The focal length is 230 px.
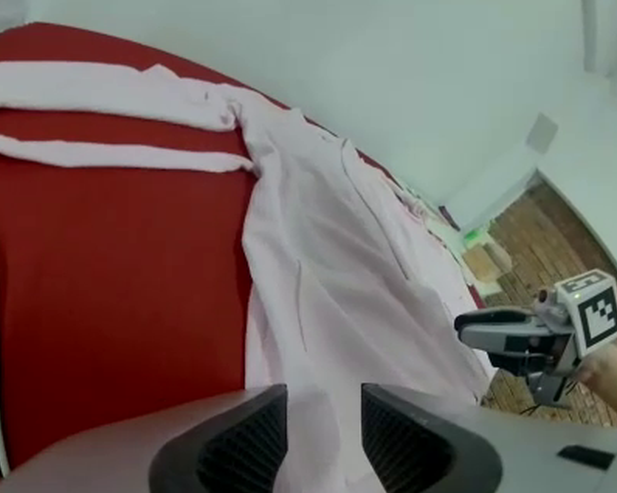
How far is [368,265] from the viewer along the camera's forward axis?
248 millimetres

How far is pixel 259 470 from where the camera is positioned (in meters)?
0.06

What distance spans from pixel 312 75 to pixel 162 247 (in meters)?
0.67

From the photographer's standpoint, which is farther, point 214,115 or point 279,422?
point 214,115

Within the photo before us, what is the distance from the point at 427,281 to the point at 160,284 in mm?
364

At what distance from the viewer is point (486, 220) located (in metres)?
1.33

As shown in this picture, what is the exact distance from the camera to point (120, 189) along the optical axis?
0.14 m

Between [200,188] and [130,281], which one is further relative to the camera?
[200,188]

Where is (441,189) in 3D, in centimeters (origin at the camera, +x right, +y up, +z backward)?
(73.6, 33.1, -120.4)

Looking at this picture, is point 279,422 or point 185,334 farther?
point 185,334

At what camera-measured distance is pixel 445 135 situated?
2.977 ft

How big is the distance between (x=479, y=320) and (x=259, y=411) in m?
0.29

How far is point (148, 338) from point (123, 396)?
0.097 ft

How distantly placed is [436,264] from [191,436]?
1.633 ft

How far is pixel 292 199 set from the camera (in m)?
0.25

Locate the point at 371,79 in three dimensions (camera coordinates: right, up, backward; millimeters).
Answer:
(187, 522, -646)

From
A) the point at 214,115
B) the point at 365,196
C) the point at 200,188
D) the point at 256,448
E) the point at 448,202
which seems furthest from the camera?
the point at 448,202

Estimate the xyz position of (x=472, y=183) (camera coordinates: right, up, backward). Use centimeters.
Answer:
(100.3, 41.2, -126.6)

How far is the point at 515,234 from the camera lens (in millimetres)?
1228

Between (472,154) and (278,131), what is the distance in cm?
117.2

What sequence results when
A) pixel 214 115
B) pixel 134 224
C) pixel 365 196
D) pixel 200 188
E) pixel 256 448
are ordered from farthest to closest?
pixel 365 196, pixel 214 115, pixel 200 188, pixel 134 224, pixel 256 448

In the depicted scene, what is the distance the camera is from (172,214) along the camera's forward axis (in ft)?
0.51

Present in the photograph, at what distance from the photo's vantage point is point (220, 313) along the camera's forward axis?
5.06 inches
